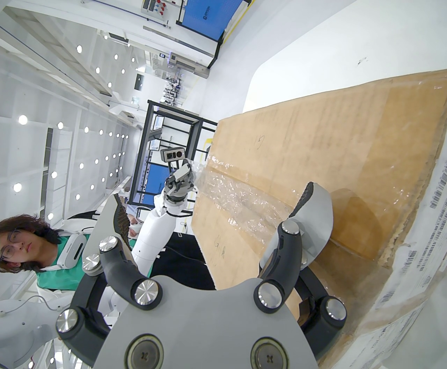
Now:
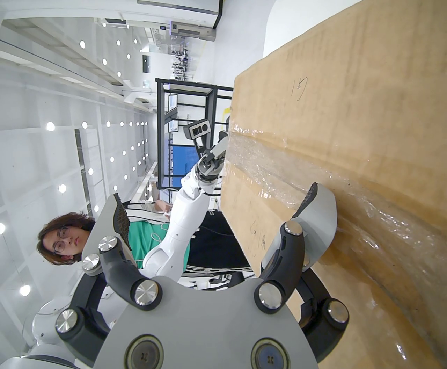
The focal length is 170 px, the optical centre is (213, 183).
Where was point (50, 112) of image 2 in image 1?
[27, 105]
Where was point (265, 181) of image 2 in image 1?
[230, 206]
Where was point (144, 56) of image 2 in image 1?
[138, 75]
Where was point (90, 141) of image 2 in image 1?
[62, 143]
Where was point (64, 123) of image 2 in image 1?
[39, 119]
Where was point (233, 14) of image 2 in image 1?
[228, 60]
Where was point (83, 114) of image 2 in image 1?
[62, 114]
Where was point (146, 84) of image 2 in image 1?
[134, 100]
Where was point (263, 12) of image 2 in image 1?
[253, 64]
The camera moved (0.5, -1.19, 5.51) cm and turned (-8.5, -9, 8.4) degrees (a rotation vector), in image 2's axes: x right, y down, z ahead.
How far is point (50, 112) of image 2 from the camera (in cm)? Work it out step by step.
In image 1: (27, 105)
Lens distortion: too large to triangulate
Depth by eye ≈ 304.3 cm
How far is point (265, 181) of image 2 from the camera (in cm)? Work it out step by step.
In image 1: (230, 206)
Lens distortion: small
Corrected for the turn = (230, 206) rotated by (8.5, 9, -8.4) degrees = (259, 176)
Parallax in x = 259 − 265 = -6 px, too small to triangulate
Depth by eye ≈ 18.1 cm
